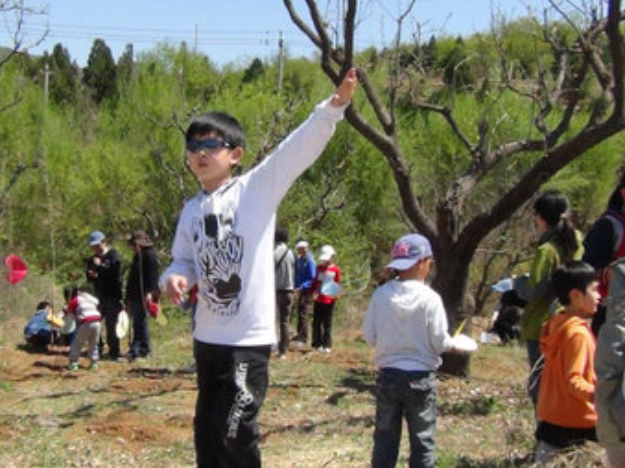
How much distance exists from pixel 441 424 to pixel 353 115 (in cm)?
310

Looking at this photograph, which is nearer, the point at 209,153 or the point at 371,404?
the point at 209,153

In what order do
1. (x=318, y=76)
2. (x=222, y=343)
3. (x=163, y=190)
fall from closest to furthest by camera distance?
(x=222, y=343) → (x=163, y=190) → (x=318, y=76)

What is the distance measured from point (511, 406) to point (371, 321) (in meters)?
3.60

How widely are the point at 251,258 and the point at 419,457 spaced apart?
4.83 ft

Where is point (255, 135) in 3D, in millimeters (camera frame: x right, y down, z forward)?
(-1395, -2399, 20986)

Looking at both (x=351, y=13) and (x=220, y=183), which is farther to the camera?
(x=351, y=13)

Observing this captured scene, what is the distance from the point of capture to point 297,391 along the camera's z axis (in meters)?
8.96

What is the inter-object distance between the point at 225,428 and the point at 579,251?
10.1ft

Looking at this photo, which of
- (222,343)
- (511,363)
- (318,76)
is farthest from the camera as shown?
(318,76)

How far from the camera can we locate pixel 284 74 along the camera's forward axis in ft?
116

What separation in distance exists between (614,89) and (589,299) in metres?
4.47

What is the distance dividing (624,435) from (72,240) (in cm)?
2546

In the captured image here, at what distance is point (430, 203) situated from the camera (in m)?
24.6

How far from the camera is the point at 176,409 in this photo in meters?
8.17

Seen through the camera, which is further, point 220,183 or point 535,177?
point 535,177

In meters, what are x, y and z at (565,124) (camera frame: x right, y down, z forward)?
(2.57, -1.12, 8.99)

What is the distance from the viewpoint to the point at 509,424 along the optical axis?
20.7 ft

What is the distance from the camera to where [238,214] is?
3345mm

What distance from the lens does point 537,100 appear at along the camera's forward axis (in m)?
10.1

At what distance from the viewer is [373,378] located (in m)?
9.92

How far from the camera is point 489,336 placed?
1354 centimetres

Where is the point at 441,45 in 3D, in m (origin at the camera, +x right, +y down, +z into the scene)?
(5.62, -8.27, 38.26)
